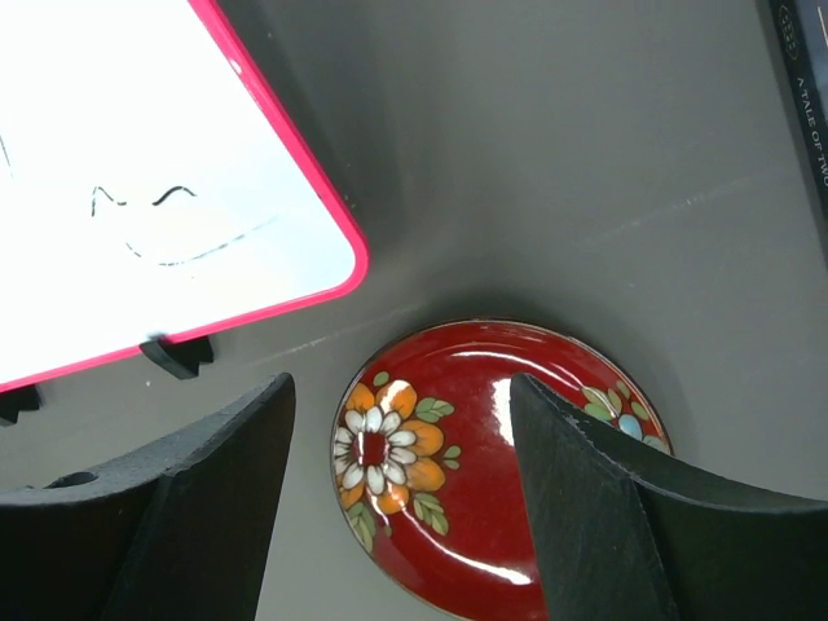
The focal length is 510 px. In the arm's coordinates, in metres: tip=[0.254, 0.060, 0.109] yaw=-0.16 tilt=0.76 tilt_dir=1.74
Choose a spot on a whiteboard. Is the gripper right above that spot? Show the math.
Whiteboard: at (168, 206)
Where the gripper would land: (454, 334)
Gap right in the image: about -0.101 m
Gap up in the image: about 0.053 m
Image right, in the arm's axes = (cos(yaw), sin(yaw)) = (cos(-0.16), sin(-0.16)) = (0.987, -0.159)
Image up, in the arm's axes = (-sin(yaw), cos(yaw)) = (0.159, 0.987)
Move = gap right * image right + gap up * image up = -0.101 * (0.987, -0.159) + 0.053 * (0.159, 0.987) = (-0.091, 0.068) m
New position = tip + move = (0.254, 0.060) + (-0.091, 0.068) = (0.163, 0.128) m
Length of the move = sqrt((-0.091)^2 + 0.068^2) = 0.114 m
Lined up (within 0.02 m)? 0.114 >= 0.02, so no
